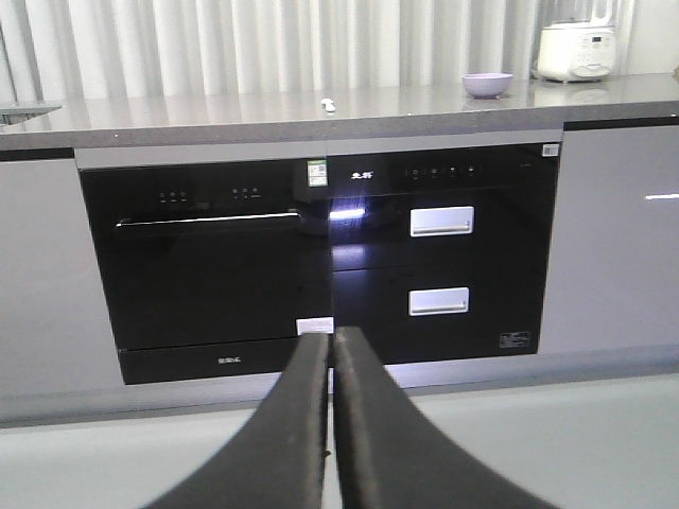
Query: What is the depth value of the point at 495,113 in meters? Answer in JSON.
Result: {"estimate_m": 1.25}
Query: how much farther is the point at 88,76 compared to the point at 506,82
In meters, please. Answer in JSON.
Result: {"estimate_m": 0.36}
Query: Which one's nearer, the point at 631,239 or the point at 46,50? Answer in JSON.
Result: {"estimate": "point at 631,239"}
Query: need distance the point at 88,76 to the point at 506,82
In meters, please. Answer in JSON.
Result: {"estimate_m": 1.32}
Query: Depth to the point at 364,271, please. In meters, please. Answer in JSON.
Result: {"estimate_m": 1.38}
